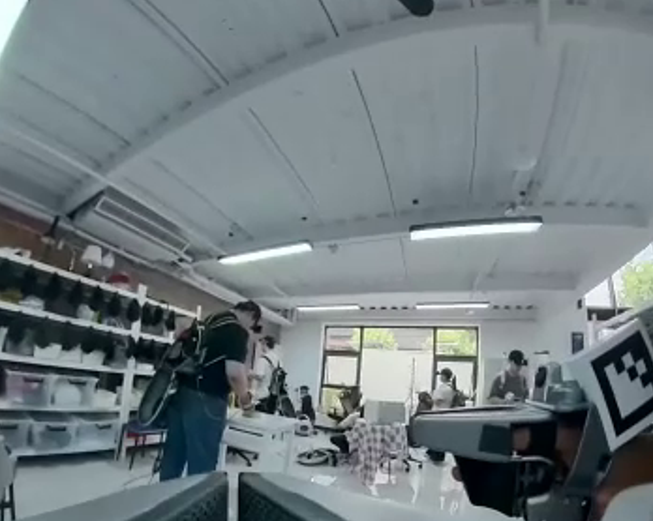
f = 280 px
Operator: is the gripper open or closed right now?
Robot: i can't say for sure, since it's not clear from this view which parts are the gripper's jaws.
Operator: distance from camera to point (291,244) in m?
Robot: About 3.12 metres from the camera.
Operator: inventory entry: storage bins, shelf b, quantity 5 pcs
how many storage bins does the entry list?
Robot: 5 pcs
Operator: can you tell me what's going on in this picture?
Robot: it's a wide view of a bright workshop-like room with several people around, shelves full of bins on the left and windows at the back.
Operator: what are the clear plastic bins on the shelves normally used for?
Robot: storing and organizing things
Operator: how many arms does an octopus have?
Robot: eight
